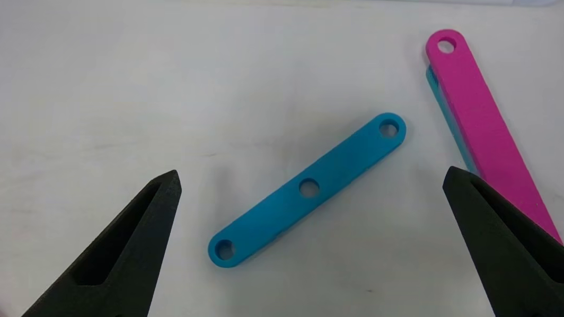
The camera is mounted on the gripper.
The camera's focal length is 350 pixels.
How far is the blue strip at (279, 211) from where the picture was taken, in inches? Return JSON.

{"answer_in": 6.6}

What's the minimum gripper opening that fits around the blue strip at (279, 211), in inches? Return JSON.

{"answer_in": 0.7}

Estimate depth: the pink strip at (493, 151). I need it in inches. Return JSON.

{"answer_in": 6.3}

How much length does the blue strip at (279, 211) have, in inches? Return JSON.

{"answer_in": 4.6}

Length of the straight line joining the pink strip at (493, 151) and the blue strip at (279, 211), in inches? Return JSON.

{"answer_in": 4.1}

